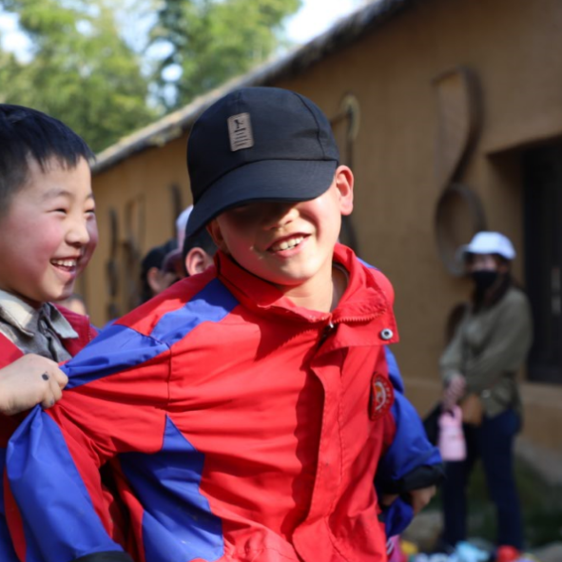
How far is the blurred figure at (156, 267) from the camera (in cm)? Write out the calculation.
Edge pixels: (173, 240), (141, 303)
Actual size: about 28.4 cm
Size in pixels = sqrt((173 - 141)^2 + (303 - 240)^2) = 71 px
Focal length: about 1100 px
Distance from the camera = focal length * actual size / size in pixels = 1100 * 28.4 / 71 = 440.0 cm
